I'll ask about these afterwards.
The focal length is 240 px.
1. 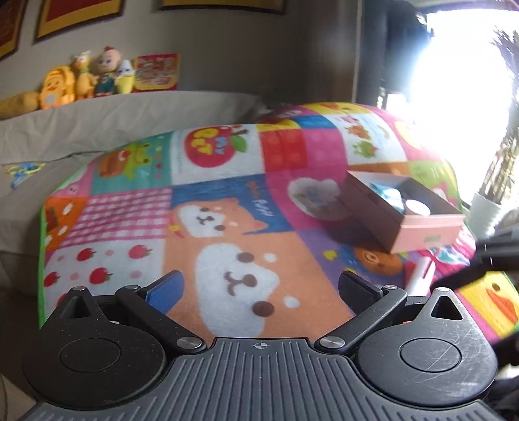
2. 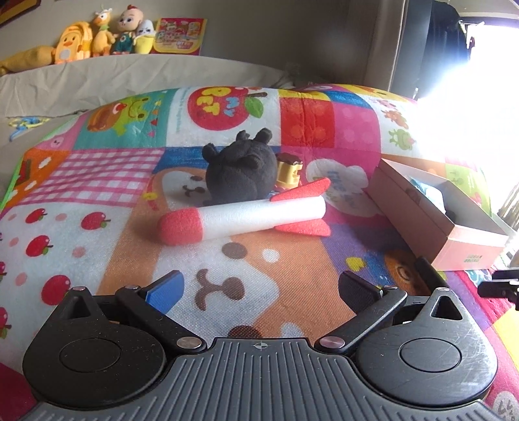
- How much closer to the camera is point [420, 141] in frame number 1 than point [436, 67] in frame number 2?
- 0.463 m.
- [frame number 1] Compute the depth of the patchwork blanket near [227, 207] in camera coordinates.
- ~0.437 m.
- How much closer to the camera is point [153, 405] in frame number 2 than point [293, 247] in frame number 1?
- 0.310 m.
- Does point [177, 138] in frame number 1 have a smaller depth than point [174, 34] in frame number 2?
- Yep.
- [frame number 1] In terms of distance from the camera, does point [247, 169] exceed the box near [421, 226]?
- Yep.
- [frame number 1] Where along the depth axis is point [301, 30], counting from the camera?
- ~1.001 m.
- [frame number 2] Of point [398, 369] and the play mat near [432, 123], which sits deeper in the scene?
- The play mat near [432, 123].
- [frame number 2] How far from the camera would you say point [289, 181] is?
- ~0.332 m.
